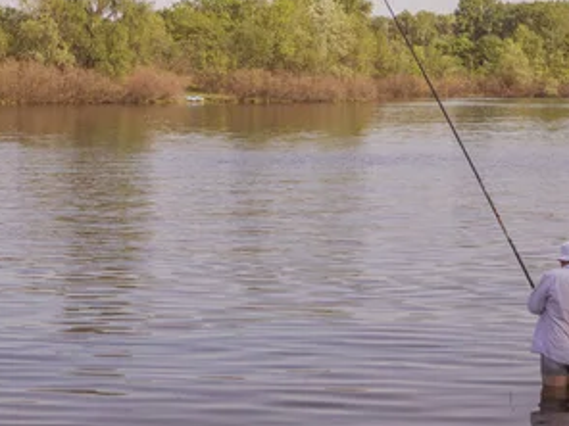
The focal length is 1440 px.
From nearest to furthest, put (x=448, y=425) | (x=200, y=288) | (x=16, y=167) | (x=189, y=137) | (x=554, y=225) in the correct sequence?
(x=448, y=425)
(x=200, y=288)
(x=554, y=225)
(x=16, y=167)
(x=189, y=137)

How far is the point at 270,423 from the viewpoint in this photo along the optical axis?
1208cm

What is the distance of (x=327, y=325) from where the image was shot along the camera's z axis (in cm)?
1719

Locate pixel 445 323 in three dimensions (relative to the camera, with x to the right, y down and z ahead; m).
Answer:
(1.93, 1.33, 17.28)

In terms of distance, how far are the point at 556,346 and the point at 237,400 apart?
2886 millimetres

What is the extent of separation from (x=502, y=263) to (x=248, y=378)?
393 inches

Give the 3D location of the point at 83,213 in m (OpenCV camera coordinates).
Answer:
(-4.37, 0.02, 31.60)

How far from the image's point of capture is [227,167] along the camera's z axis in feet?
154

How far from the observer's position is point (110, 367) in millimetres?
14576

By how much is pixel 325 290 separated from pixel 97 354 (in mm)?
5461

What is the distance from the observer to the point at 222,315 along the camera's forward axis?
707 inches

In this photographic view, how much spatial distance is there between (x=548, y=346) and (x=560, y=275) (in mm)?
741

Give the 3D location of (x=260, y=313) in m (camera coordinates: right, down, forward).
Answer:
(-0.30, 1.26, 18.07)

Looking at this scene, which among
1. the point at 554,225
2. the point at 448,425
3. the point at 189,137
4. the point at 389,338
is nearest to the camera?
the point at 448,425

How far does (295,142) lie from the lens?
206 ft

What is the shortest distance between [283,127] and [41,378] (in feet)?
214

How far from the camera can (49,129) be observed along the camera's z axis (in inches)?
2811

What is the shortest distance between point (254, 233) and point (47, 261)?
223 inches

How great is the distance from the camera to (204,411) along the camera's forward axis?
1252cm

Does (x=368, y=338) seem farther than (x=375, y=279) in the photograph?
No

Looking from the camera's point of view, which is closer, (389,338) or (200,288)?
(389,338)

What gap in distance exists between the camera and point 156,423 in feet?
39.7

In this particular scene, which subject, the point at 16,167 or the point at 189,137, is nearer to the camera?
the point at 16,167
